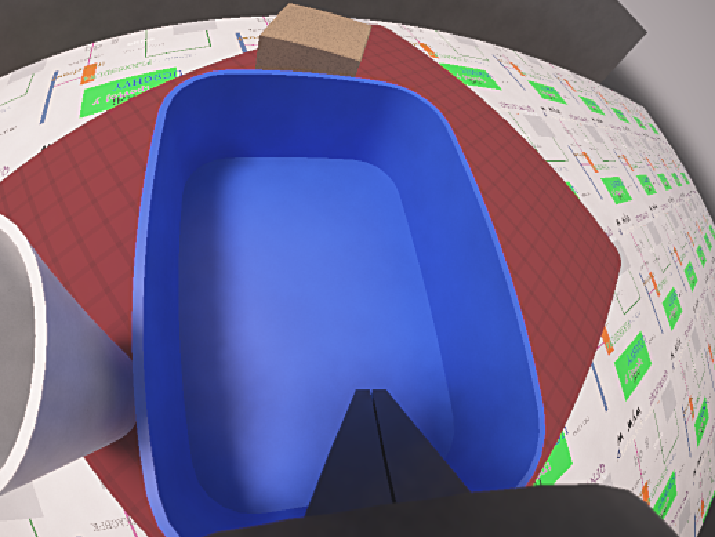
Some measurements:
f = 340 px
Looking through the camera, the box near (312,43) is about 17.6 cm away.
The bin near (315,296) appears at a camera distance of 18.2 cm.
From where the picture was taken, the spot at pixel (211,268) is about 17.0 cm away.
